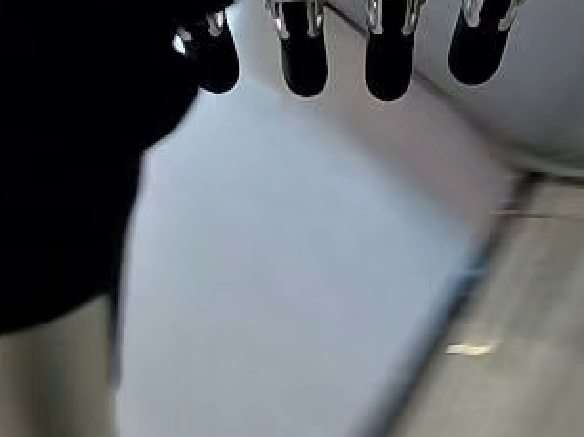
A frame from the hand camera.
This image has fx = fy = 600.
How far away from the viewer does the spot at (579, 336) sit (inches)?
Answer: It's roughly 37.7 inches from the lens.
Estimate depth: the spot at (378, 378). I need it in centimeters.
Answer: It's about 121.4 centimeters away.
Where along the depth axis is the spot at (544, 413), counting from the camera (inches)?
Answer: Depth: 36.8 inches.
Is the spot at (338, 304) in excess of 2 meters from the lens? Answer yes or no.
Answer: No.
